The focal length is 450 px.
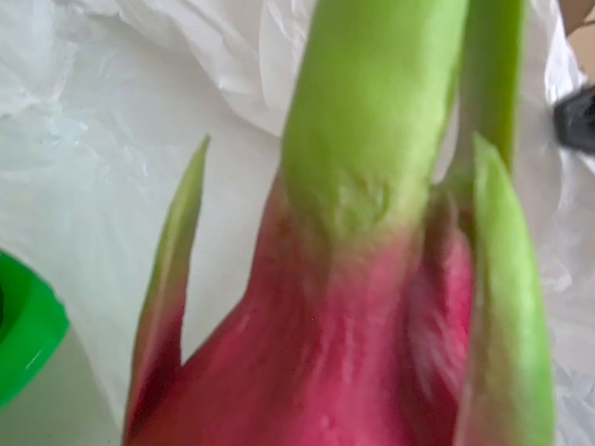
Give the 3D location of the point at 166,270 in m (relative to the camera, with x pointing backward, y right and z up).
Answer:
(-0.076, -0.022, -0.008)

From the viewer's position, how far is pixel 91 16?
0.183 metres

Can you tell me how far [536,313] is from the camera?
0.205 feet

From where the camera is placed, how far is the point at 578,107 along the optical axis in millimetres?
157

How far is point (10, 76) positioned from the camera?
0.574ft

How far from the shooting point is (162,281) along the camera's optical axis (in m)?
0.076

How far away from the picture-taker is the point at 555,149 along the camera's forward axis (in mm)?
163

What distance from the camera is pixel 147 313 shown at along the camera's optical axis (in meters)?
0.075

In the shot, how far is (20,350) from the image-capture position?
0.169m

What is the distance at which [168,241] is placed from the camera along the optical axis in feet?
0.256
